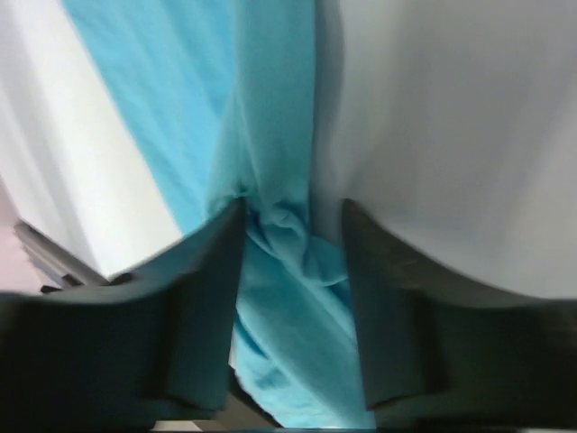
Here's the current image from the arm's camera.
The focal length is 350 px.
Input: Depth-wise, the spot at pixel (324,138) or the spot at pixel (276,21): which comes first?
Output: the spot at pixel (276,21)
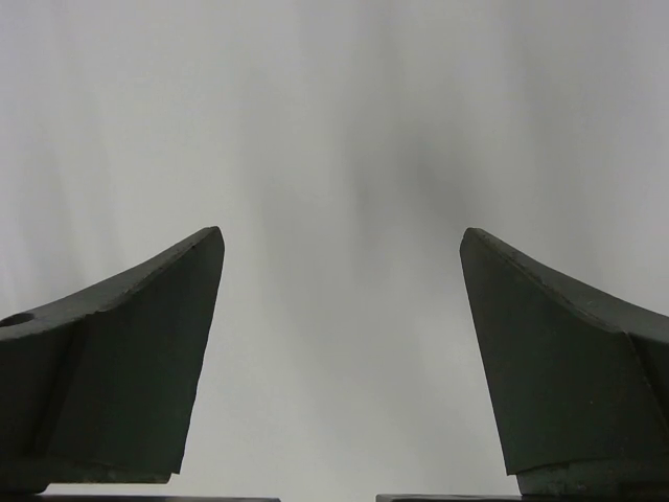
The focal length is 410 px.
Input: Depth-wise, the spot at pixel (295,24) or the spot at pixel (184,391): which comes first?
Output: the spot at pixel (184,391)
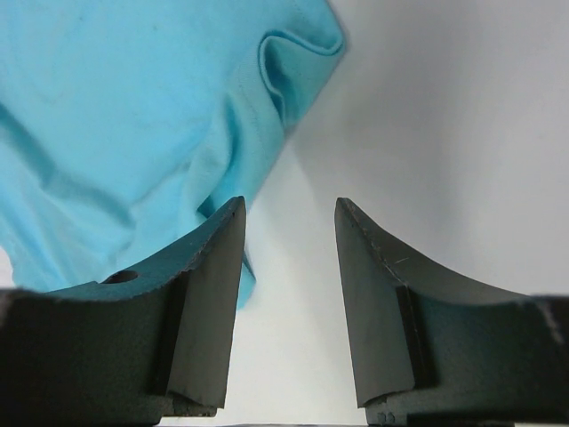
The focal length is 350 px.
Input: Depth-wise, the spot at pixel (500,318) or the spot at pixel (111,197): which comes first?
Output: the spot at pixel (500,318)
